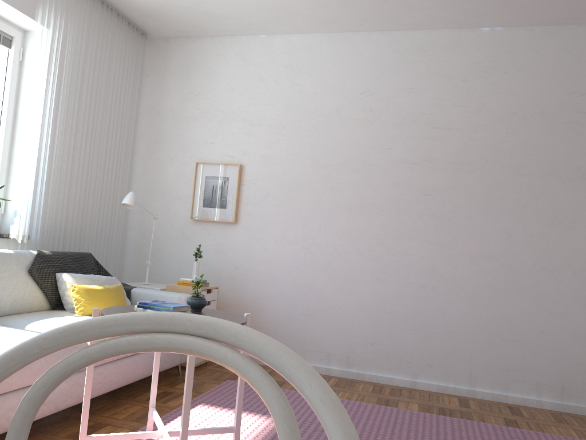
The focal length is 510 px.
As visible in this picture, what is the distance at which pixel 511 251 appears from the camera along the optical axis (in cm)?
390

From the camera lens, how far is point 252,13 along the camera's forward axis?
4.17 m

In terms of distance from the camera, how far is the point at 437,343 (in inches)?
157

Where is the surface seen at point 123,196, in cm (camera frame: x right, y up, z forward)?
(-153, 29, 460)

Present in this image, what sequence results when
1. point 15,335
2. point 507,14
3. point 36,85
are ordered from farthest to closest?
point 507,14, point 36,85, point 15,335

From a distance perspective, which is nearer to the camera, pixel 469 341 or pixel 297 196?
pixel 469 341

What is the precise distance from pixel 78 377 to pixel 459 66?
139 inches

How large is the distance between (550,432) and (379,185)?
83.8 inches

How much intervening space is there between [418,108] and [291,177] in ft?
3.92

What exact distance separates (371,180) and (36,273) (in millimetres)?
2589

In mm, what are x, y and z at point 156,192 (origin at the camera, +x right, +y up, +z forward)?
(-1280, 344, 4760)

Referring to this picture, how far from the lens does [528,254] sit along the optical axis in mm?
3862

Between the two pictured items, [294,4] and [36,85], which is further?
[294,4]

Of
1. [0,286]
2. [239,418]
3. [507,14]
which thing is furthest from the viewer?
[507,14]

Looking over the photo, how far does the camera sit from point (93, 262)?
385cm

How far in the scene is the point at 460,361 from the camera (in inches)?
155

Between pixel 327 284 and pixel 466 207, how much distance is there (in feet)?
4.20

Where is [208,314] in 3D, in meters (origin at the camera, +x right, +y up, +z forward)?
(-0.38, -0.38, 2.27)

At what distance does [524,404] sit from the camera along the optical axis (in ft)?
12.4

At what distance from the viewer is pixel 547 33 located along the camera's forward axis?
3.93 m

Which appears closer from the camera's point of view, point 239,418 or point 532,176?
point 239,418

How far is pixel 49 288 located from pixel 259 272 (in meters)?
1.71

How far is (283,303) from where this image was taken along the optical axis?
435cm
